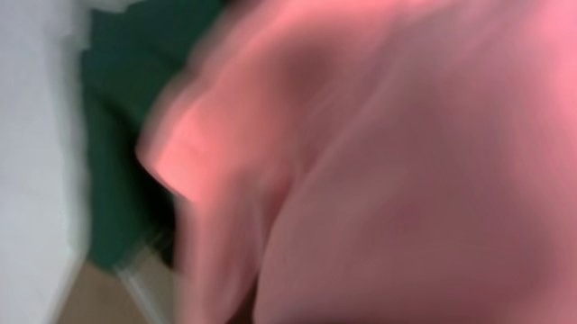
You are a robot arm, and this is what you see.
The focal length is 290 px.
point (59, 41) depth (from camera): 37.0 centimeters
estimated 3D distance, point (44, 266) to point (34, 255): 3.5 centimeters
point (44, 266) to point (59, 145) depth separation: 6.8 centimeters
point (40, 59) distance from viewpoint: 36.4 centimeters
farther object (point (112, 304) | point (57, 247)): point (57, 247)
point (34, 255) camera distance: 46.8 centimeters
